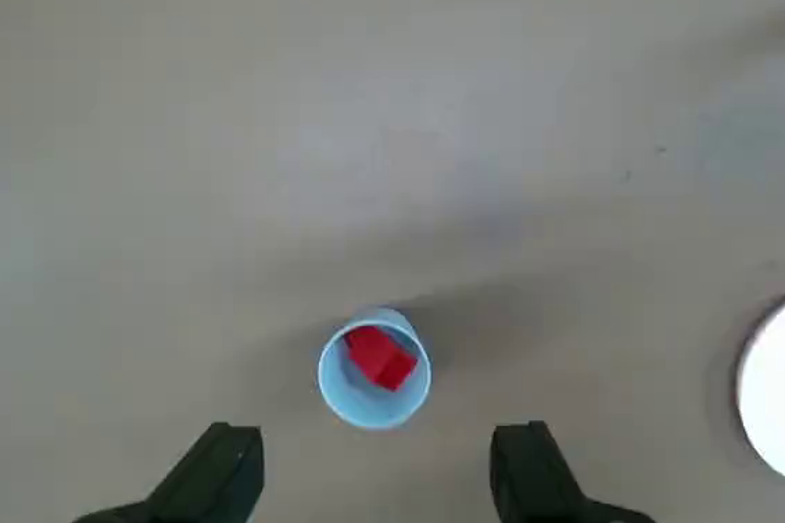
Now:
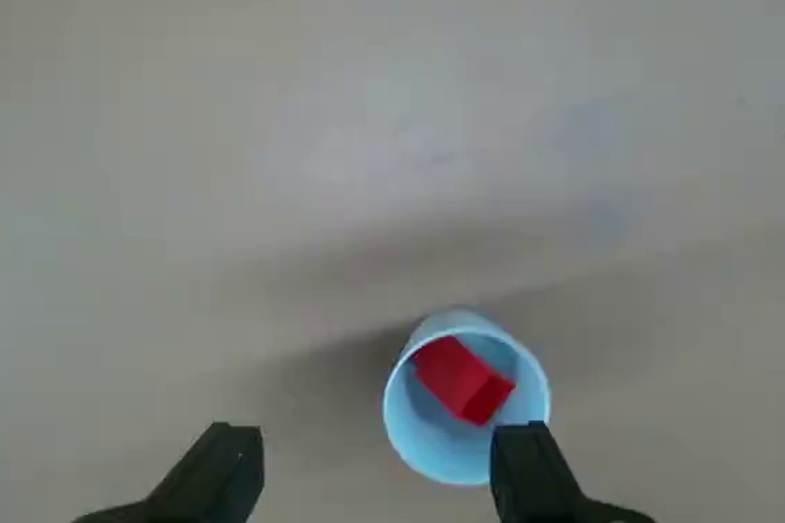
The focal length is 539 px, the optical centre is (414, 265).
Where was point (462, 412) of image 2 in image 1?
[377, 379]
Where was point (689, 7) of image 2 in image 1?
[547, 88]
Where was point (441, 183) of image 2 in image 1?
[369, 215]
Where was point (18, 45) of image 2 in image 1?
[59, 115]
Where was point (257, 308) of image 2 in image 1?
[235, 306]
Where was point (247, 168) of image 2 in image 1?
[226, 204]
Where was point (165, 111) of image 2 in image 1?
[166, 163]
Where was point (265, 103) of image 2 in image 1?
[239, 157]
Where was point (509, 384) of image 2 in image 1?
[411, 360]
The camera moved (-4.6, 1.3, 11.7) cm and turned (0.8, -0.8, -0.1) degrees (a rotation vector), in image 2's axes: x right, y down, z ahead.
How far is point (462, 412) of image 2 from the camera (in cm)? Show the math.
In image 1: (377, 379)
Lens distortion: small
Corrected for the turn = (377, 379) rotated by (-0.8, 0.8, 0.1) degrees = (384, 387)
Shift in x = 384 − 462 = -78 px
Pixels from centre = 384 − 414 = -30 px
Depth = (focal length × move right − pixels from centre × move ahead) / shift = (539 × (-4.6) − (-30) × 11.7) / (-78) = (-2479.4 − (-351)) / (-78) = -2128.4 / (-78) = 27.3 cm
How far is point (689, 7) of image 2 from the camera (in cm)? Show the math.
In image 1: (547, 88)
Lens distortion: small
Corrected for the turn = (547, 88) rotated by (-0.8, 0.8, 0.1) degrees = (555, 96)
Shift in x = 555 − 689 = -134 px
Pixels from centre = 555 − 414 = 141 px
Depth = (focal length × move right − pixels from centre × move ahead) / shift = (539 × (-4.6) − 141 × 11.7) / (-134) = (-2479.4 − 1649.7) / (-134) = -4129.1 / (-134) = 30.8 cm
